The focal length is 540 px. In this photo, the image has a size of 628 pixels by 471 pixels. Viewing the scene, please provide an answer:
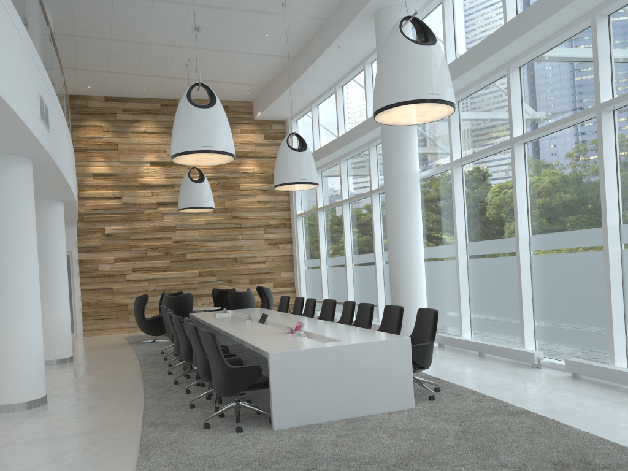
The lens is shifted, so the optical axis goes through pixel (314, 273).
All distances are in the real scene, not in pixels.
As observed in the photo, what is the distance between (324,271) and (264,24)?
21.6ft

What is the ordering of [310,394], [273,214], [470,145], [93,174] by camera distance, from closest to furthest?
[310,394] < [470,145] < [93,174] < [273,214]

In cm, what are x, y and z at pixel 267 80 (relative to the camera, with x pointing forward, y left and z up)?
(1475, 127, 524)

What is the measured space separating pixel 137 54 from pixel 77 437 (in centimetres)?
1004

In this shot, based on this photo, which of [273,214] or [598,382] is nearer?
[598,382]

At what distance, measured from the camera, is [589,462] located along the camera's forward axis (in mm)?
3865

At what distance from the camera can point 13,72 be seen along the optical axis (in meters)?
5.04

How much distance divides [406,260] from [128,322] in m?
9.07

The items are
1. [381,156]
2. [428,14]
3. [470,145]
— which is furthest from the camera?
[381,156]

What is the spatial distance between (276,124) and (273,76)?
232 centimetres

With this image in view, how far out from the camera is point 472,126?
894 cm

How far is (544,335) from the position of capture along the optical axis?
7587mm

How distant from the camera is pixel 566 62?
22.6ft

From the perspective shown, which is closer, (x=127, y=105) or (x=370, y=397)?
(x=370, y=397)

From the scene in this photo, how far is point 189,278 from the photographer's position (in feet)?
52.3

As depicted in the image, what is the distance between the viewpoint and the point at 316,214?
15697mm

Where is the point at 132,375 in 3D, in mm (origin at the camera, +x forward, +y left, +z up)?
(8527, 2851, -1606)

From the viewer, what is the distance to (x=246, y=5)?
34.7ft

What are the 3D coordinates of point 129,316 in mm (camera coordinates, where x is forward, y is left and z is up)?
(15391, 5215, -1233)

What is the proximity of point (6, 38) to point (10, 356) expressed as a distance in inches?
142

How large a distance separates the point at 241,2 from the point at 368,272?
6.37m

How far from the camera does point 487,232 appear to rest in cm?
871
